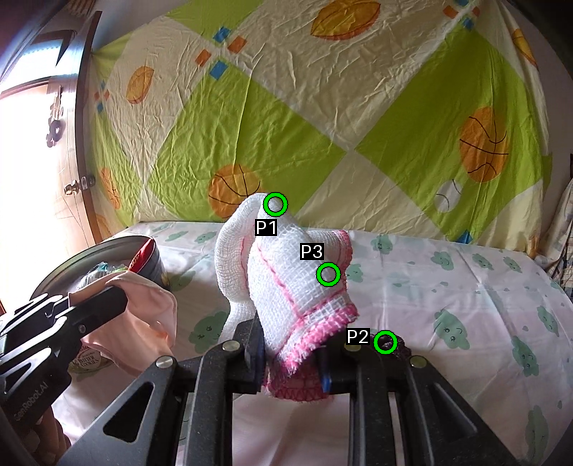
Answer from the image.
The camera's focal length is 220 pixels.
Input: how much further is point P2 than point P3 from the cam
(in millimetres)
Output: 90
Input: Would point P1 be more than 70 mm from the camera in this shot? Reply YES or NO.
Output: YES.
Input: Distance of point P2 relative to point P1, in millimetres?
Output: 149
